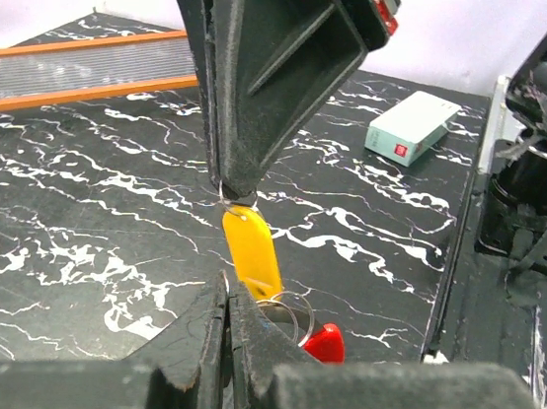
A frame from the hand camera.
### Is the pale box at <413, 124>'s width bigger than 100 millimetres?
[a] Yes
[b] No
b

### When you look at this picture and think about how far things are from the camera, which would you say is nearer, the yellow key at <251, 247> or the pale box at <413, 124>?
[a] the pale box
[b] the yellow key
b

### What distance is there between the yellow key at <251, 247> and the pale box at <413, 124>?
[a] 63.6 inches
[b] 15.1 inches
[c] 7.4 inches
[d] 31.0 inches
b

